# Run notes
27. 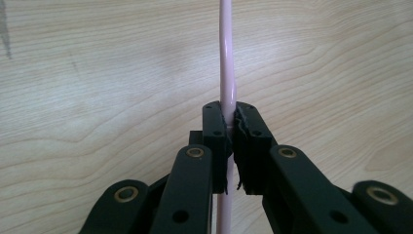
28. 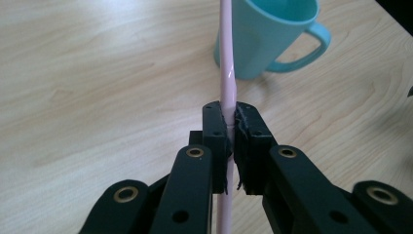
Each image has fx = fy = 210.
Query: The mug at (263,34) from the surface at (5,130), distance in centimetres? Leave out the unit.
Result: 24.9
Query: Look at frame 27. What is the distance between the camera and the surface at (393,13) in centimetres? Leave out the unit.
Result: 23.7
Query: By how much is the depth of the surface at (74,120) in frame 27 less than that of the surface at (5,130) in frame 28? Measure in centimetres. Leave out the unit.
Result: 4.3
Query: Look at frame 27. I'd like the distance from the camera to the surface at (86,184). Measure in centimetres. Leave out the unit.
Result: 14.1
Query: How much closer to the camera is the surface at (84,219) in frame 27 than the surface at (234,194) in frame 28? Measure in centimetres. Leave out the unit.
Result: 7.1
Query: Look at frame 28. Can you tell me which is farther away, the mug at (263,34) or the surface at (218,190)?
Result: mug at (263,34)
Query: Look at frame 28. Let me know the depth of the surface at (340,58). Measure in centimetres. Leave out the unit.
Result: 34.4
